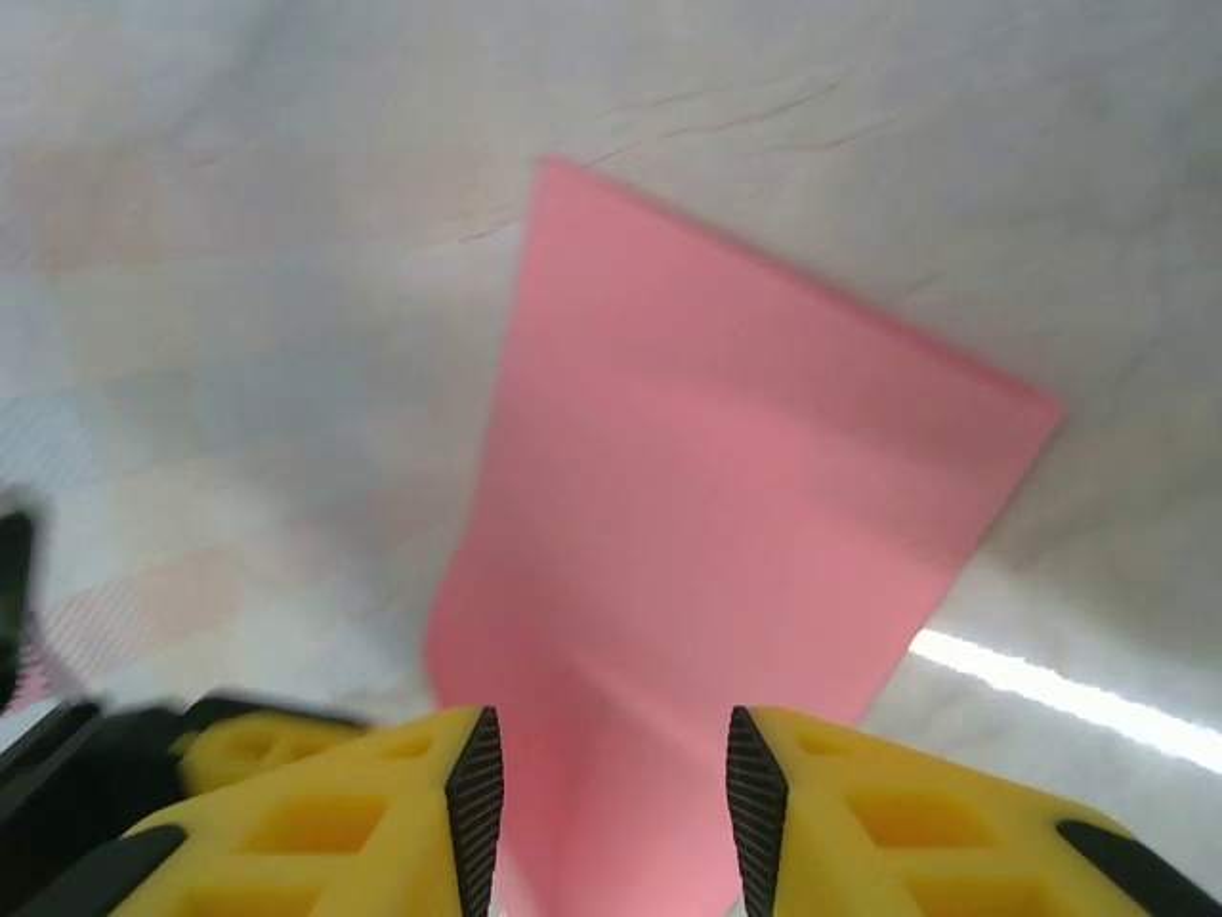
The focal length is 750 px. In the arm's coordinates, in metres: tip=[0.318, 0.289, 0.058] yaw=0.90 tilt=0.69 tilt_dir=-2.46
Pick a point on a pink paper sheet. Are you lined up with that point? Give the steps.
Pink paper sheet: at (745, 476)
Where the gripper would land, going straight down: (792, 592)
Offset right in the picture ≈ -0.010 m
Offset up in the picture ≈ 0.019 m
Picture right, in the arm's axes = (cos(yaw), sin(yaw)) = (cos(0.90), sin(0.90)) = (0.622, 0.783)
Picture up, in the arm's axes = (-sin(yaw), cos(yaw)) = (-0.783, 0.622)
Move = offset right × picture right + offset up × picture up = -0.010 × (0.622, 0.783) + 0.019 × (-0.783, 0.622) = (-0.021, 0.004) m
Goal = tip + move = (0.318, 0.289) + (-0.021, 0.004) = (0.297, 0.293) m
Length of the move = √((-0.021)² + 0.004²) = 0.021 m
Lined up (within 0.02 m)? 0.021 ≥ 0.02, so no
